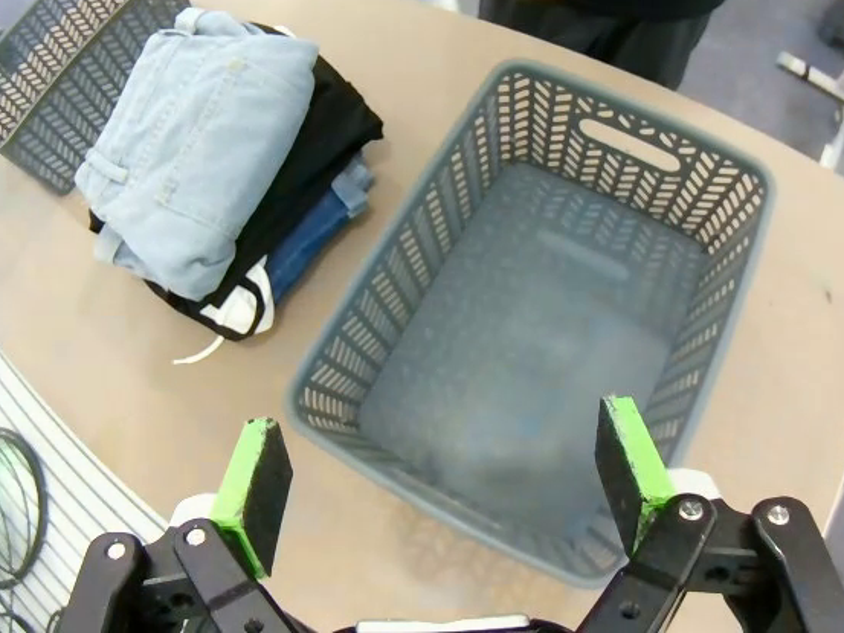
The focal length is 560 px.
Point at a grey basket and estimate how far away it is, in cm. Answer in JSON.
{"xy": [556, 270], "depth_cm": 46.1}
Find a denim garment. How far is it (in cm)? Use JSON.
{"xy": [186, 156], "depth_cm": 39.1}
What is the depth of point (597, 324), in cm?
44.3
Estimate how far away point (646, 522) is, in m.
0.100
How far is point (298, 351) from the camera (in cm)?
45.1
